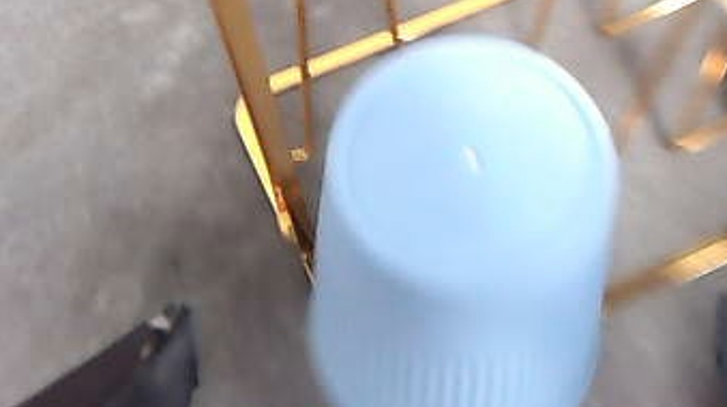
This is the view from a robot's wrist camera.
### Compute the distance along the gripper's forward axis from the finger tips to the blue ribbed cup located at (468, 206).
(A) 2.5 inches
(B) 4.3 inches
A

